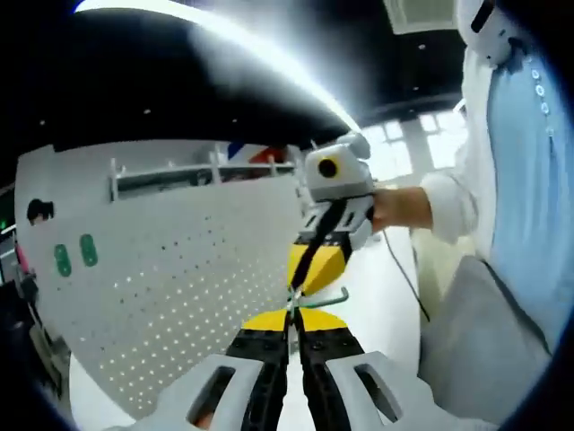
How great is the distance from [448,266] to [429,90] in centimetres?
411.6

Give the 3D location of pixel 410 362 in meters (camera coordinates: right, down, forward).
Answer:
(0.203, 0.240, 0.202)

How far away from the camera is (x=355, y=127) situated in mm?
4586

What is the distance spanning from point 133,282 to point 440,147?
5606 millimetres

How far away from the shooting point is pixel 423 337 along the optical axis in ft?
0.788

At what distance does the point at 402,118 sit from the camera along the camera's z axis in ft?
12.722

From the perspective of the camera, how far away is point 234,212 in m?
0.409

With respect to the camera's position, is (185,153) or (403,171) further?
(403,171)

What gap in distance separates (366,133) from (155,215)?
5.418m

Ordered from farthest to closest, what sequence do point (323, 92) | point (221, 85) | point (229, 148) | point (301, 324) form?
1. point (229, 148)
2. point (323, 92)
3. point (221, 85)
4. point (301, 324)

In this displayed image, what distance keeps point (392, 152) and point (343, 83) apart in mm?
2490

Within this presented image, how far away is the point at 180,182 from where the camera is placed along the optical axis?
265.6cm

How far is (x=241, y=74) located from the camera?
1.812 metres

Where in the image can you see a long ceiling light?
(260, 54)

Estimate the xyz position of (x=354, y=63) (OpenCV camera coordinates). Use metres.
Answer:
(1.003, -2.402, 2.077)

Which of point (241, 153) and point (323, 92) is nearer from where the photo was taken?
point (323, 92)

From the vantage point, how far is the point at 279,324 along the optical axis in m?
0.088

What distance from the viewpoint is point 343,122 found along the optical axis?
176.63 inches
